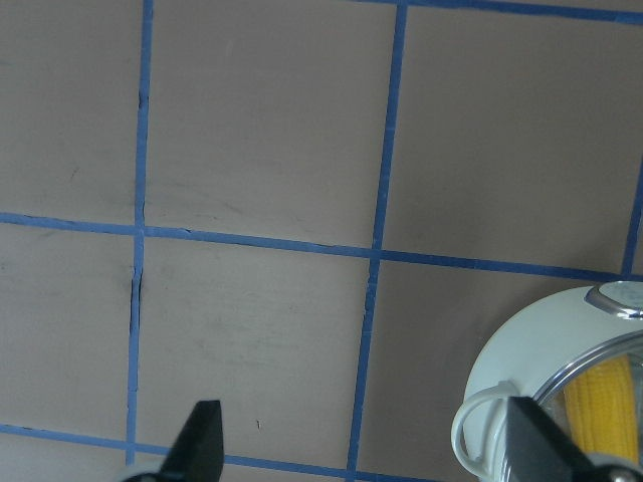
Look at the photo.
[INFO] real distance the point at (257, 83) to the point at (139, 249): 20.5 cm
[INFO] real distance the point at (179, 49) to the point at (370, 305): 31.1 cm
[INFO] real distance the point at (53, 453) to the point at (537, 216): 56.9 cm
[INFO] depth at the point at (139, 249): 47.4 cm
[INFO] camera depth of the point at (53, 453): 51.1 cm
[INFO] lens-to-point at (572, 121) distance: 43.2 cm
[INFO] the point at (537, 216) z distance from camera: 44.5 cm
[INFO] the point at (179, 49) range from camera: 44.4 cm
